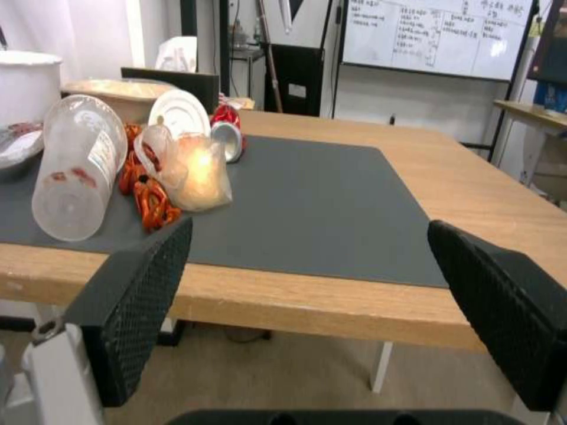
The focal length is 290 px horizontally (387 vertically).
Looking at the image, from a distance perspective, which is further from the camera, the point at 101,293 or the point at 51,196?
the point at 51,196

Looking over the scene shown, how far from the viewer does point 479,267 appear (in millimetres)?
91

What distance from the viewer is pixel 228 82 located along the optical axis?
4.783 feet

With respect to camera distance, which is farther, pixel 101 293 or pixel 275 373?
pixel 275 373

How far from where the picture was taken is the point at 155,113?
0.409m

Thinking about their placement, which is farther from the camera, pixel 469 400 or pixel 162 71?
pixel 469 400

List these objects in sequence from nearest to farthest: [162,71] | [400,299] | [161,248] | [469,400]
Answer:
[161,248], [400,299], [162,71], [469,400]

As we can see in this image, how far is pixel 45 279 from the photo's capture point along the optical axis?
23.7cm

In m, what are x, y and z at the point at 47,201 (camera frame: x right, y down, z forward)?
(-0.215, -0.008, 0.256)

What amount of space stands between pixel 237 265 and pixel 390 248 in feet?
0.515

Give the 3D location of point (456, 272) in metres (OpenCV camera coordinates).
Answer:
(0.062, 0.016, 0.103)

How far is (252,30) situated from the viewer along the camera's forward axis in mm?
2534

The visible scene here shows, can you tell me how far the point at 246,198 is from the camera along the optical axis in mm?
374

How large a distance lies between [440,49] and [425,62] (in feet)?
0.456

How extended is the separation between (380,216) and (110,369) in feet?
1.085

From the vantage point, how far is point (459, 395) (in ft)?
3.476

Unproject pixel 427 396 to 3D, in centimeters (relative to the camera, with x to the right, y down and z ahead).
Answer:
(52.6, 50.9, 104.9)

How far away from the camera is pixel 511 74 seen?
249.2cm

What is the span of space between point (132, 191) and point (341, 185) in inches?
11.12

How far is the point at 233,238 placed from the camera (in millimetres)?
297

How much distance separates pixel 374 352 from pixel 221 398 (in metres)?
0.629

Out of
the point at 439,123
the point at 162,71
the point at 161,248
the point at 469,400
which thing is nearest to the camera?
the point at 161,248

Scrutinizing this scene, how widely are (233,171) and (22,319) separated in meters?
1.239
